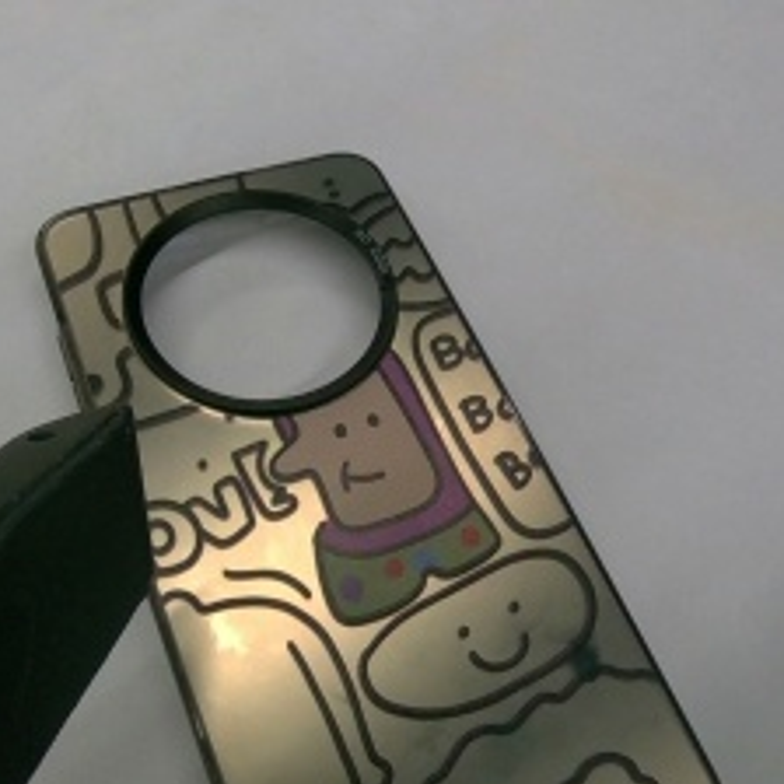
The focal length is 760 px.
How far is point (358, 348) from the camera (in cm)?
17.3
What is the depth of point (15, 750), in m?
0.064
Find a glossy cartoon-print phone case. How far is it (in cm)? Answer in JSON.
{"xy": [428, 694], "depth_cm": 13.1}
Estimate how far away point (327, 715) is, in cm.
12.7
